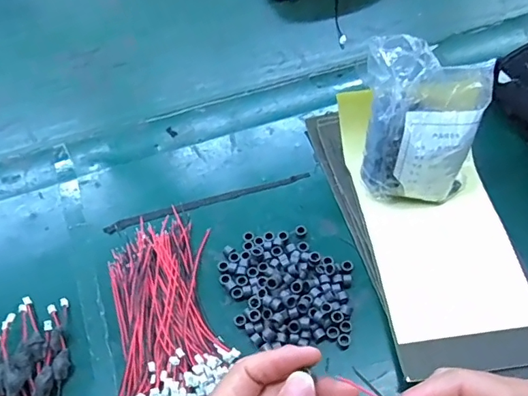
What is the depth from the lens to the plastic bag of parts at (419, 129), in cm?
41.7
